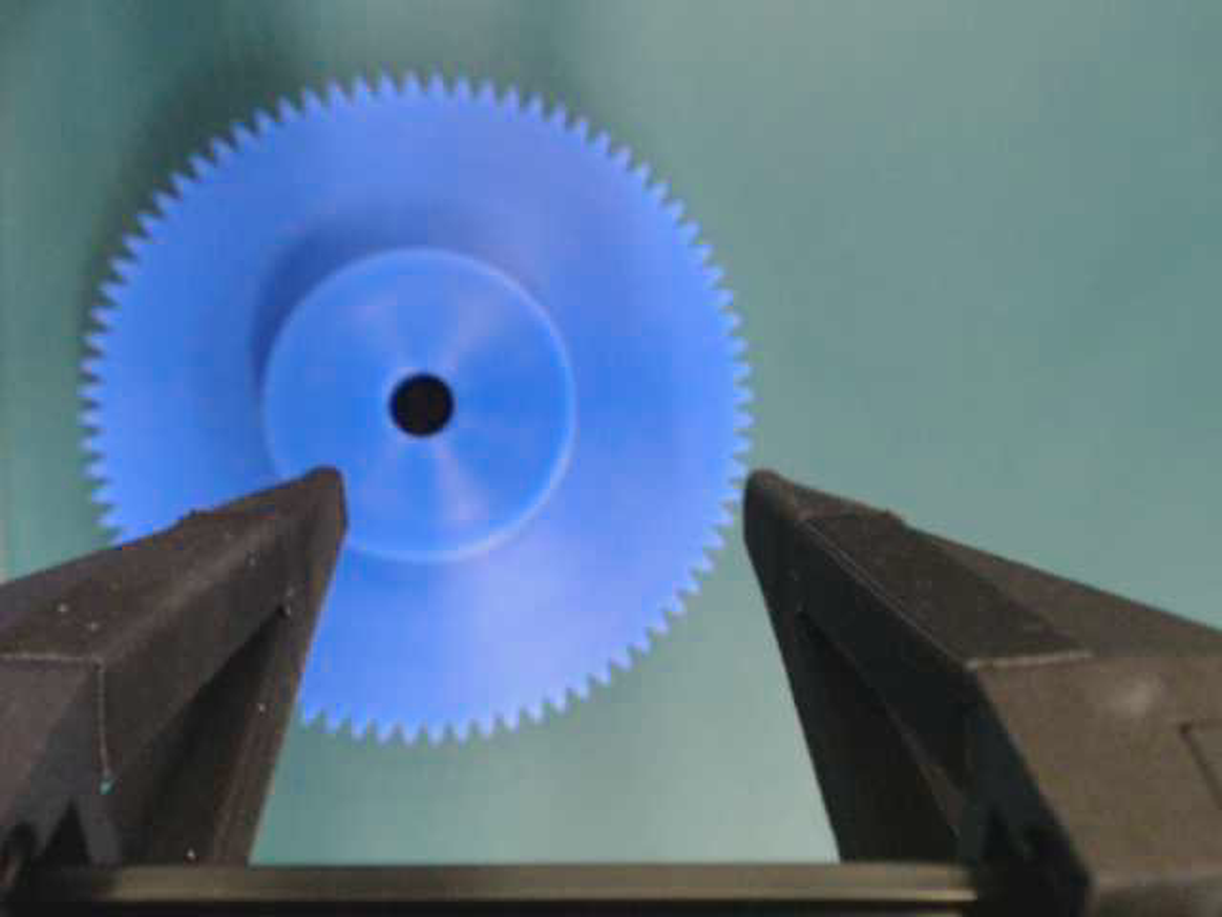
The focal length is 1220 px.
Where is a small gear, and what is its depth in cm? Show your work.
Location: (411, 400)
Opposite edges: (194, 173), (665, 625)
Span in the image = √((665 − 194)² + (625 − 173)²) = 653 px
Actual span ≈ 12.0 cm
Depth = focal length × actual span / span in the image = 1220 × 12.0 / 653 = 22.4 cm
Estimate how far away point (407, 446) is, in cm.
22.1
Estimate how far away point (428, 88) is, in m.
0.228
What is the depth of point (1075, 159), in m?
0.249
